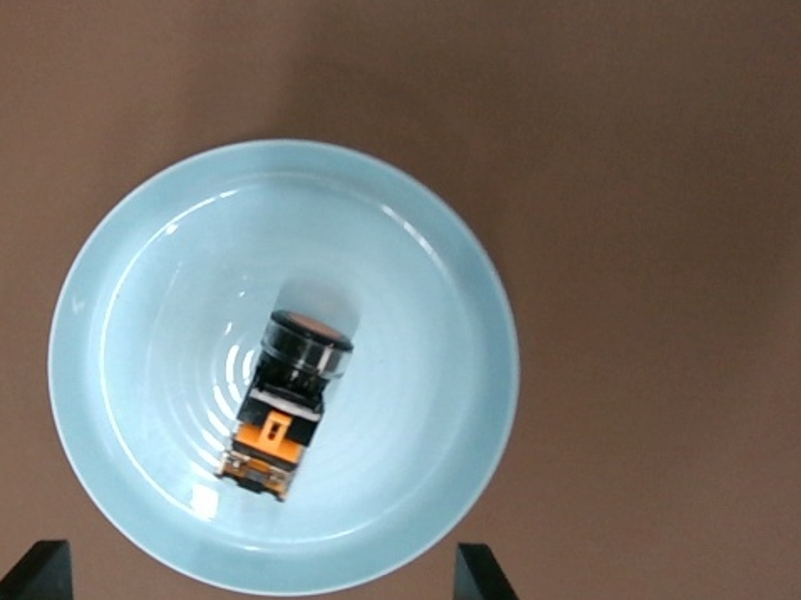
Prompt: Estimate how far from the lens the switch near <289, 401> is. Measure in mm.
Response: 239 millimeters.

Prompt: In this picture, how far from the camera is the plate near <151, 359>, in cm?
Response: 26.8 centimeters.

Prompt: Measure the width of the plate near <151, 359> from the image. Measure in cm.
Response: 18.5 centimeters.

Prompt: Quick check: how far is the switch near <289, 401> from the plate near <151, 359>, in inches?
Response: 2.6 inches.

